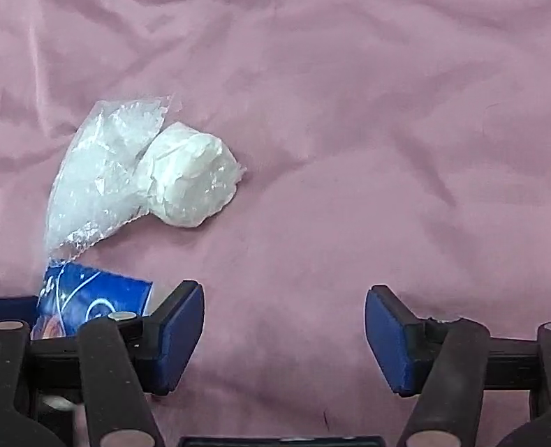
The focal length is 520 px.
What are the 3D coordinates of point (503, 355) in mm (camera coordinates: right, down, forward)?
(43, 26, 90)

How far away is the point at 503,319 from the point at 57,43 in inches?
12.54

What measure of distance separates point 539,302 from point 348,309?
68mm

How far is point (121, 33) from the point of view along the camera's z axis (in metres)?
0.298

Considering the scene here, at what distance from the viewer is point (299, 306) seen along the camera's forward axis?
19.6 centimetres

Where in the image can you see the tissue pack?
[92, 304]

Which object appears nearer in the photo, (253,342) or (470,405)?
(470,405)

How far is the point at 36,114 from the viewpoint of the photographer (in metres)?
0.310

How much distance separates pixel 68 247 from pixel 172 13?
149 millimetres

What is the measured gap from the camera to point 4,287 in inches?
10.74

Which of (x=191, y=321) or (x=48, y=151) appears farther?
(x=48, y=151)

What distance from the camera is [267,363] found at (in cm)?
19.4

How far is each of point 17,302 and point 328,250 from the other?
0.494 feet

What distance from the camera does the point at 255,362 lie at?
19.7 centimetres

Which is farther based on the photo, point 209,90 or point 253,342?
point 209,90

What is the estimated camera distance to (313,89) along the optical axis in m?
0.230

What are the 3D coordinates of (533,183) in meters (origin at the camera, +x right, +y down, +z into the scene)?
(0.094, -0.013, 0.173)

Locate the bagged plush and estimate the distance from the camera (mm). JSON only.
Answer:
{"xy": [142, 183], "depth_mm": 223}

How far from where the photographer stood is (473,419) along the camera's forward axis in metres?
0.065
